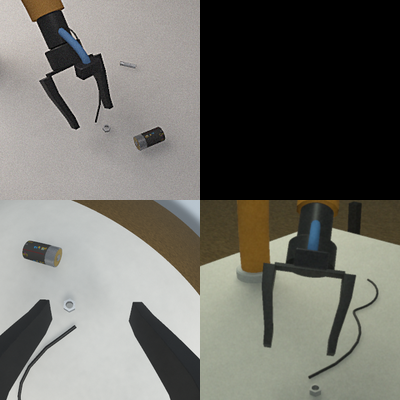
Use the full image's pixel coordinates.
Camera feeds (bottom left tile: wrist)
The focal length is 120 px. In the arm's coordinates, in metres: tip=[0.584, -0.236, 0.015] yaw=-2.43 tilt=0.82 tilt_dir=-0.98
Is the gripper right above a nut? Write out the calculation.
Nut: at (67, 302)
Spot straight below the gripper: (85, 321)
Offset right in the image ≈ -0.027 m
Offset up in the image ≈ 0.024 m
Image right, in the arm's axes = (cos(yaw), sin(yaw)) = (cos(-2.43), sin(-2.43)) = (-0.757, -0.653)
Image up, in the arm's axes = (-sin(yaw), cos(yaw)) = (0.653, -0.757)
Move = offset right × image right + offset up × image up = -0.027 × (-0.757, -0.653) + 0.024 × (0.653, -0.757) = (0.036, -0.001) m
New position = tip + move = (0.584, -0.236) + (0.036, -0.001) = (0.620, -0.237) m
Length of the move = √(0.036² + (-0.001)²) = 0.036 m
Lined up (within 0.02 m)? 0.036 ≥ 0.02, so no
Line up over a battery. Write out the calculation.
Battery: at (42, 253)
Spot straight below the gripper: (85, 321)
Offset right in the image ≈ -0.071 m
Offset up in the image ≈ 0.089 m
Image right, in the arm's axes = (cos(yaw), sin(yaw)) = (cos(-2.43), sin(-2.43)) = (-0.757, -0.653)
Image up, in the arm's axes = (-sin(yaw), cos(yaw)) = (0.653, -0.757)
Move = offset right × image right + offset up × image up = -0.071 × (-0.757, -0.653) + 0.089 × (0.653, -0.757) = (0.112, -0.021) m
New position = tip + move = (0.584, -0.236) + (0.112, -0.021) = (0.696, -0.257) m
Length of the move = √(0.112² + (-0.021)²) = 0.114 m
Lined up to begin with (within 0.02 m)? 0.114 ≥ 0.02, so no
